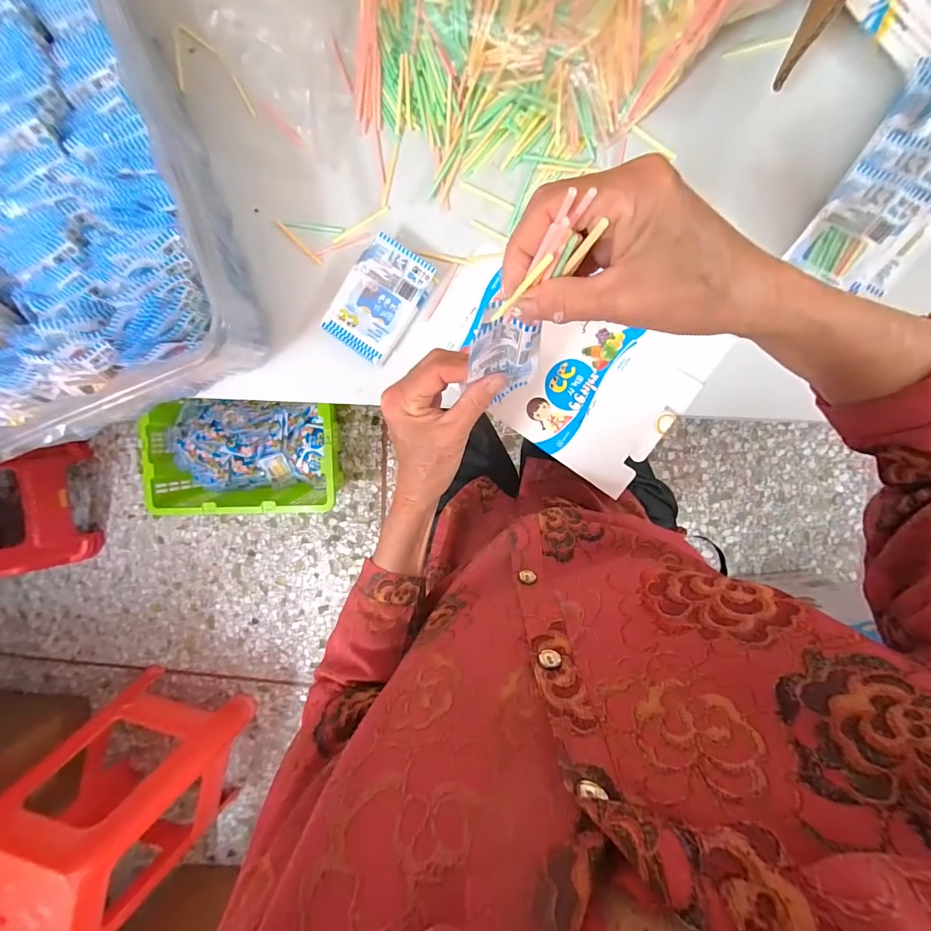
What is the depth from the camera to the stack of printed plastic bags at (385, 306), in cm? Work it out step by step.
Edge pixels: (411, 251), (347, 346)
Actual size across the line of sight ≈ 11.5 cm
Size in pixels = sqrt((411 - 347)^2 + (346 - 251)^2) = 115 px
Focal length ≈ 400 px
Depth = focal length * actual size / size in pixels = 400 * 11.5 / 115 = 40.0 cm
